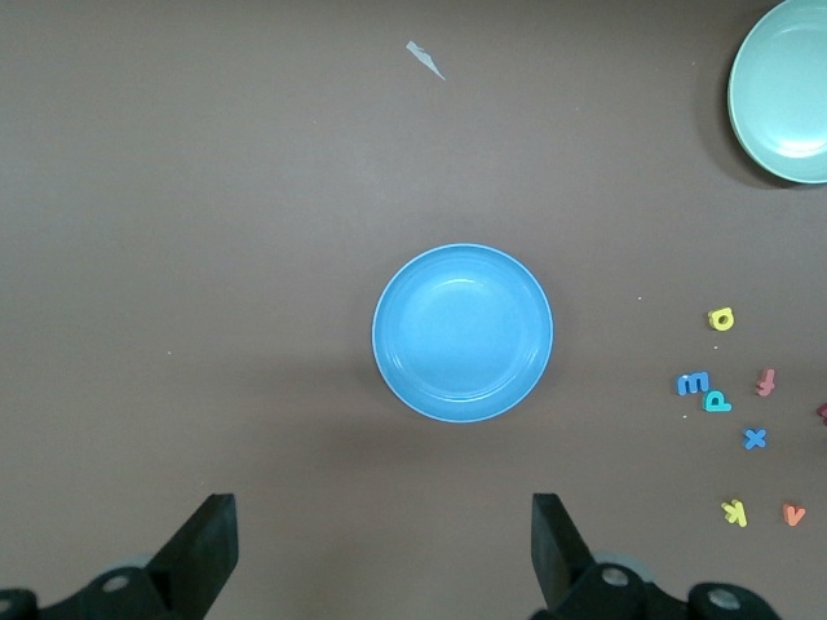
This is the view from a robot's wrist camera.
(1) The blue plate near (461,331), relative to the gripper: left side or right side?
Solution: right
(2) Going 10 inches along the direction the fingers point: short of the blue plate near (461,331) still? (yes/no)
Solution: yes
